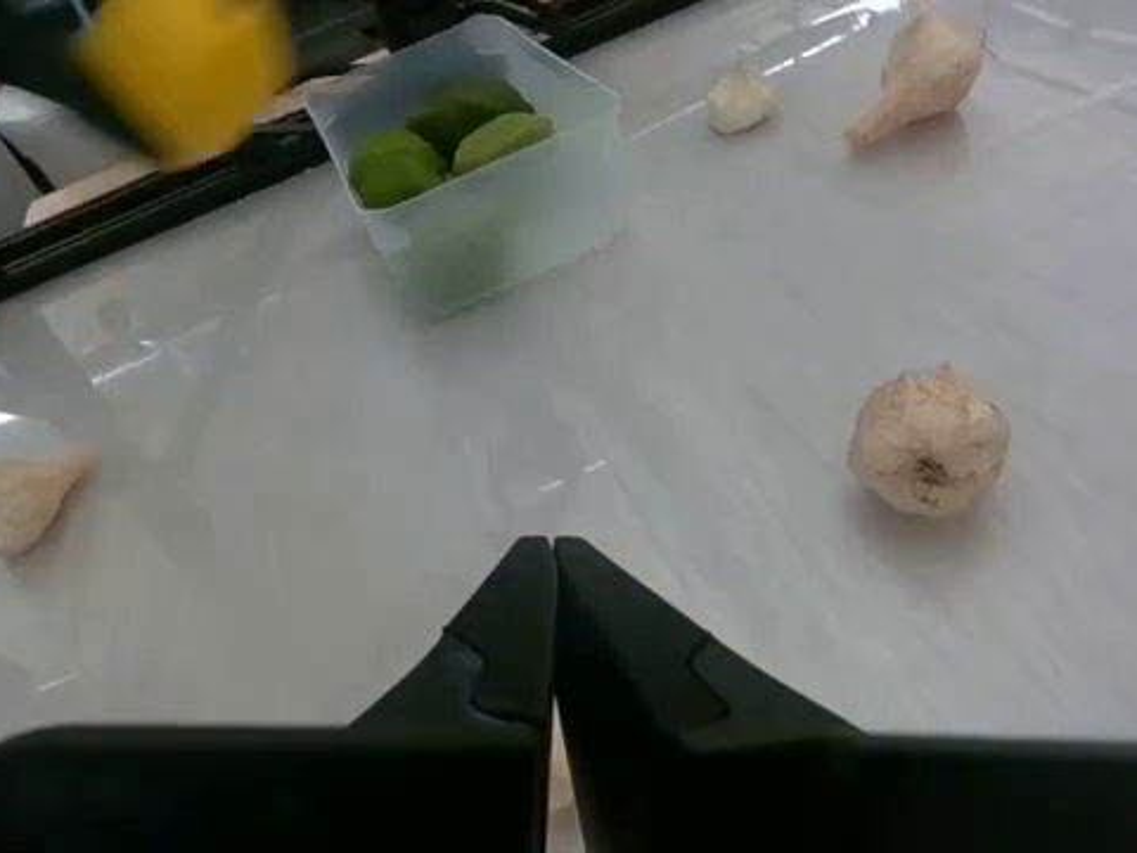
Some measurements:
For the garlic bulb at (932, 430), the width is 4cm.
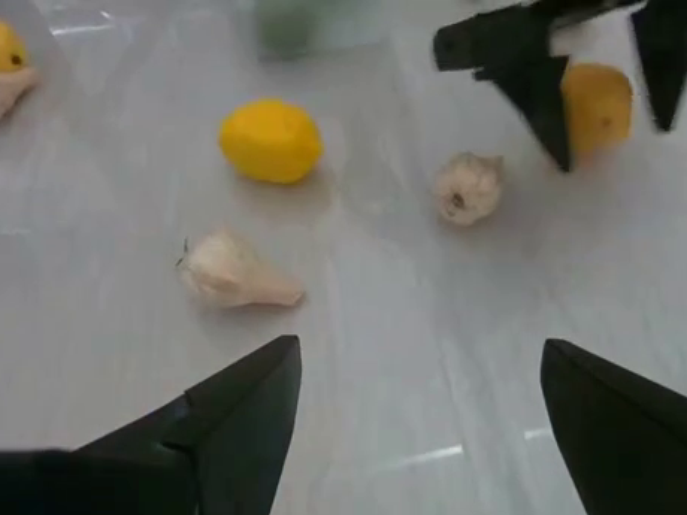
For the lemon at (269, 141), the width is 6cm.
